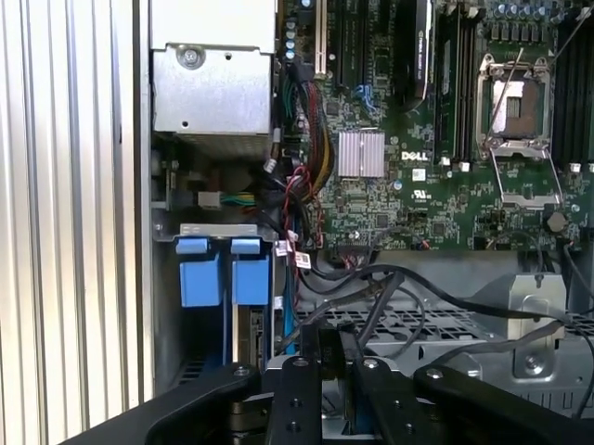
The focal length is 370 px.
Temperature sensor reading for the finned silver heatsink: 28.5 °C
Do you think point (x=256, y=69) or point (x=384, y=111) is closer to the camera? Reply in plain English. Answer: Point (x=256, y=69) is closer.
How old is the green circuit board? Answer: I can't tell the board's age from a photo.
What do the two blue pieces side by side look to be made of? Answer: Plastic, by the look of it.
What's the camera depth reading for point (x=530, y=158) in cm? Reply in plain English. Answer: Close to 37.1cm.
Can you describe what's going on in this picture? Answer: A camera looks down into an open computer, with a green circuit board at the upper right and a metal box at the upper left. Bundles of cables run through the middle, next to two blue parts. Black gripper parts reach in from the bottom edge, and a ridged, pale metallic surface fills the left side.
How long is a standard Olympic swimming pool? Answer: 50 metres
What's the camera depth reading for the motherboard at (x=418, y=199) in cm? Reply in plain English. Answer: 36.3cm, roughly.
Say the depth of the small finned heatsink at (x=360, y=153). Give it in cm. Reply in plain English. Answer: It's roughly 34.6cm from the lens.
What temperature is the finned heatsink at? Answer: 28.5 °C
